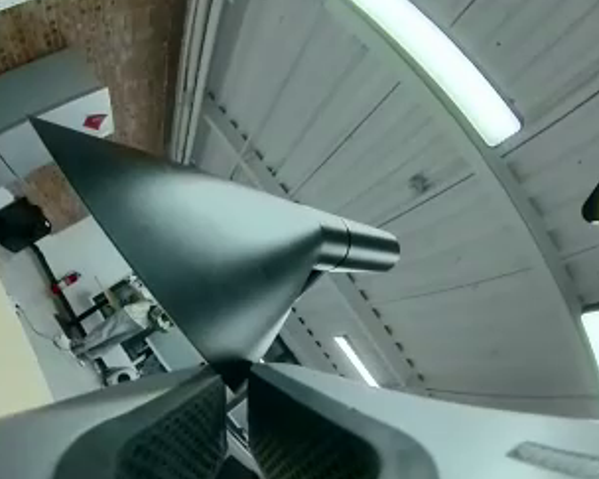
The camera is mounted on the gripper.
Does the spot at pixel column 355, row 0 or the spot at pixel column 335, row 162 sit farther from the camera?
The spot at pixel column 335, row 162.
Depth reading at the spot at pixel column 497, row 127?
About 3.9 ft.
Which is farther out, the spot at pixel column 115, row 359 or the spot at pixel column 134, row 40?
The spot at pixel column 115, row 359.
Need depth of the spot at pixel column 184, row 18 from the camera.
About 6.7 ft.
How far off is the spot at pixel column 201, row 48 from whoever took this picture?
About 7.1 ft.
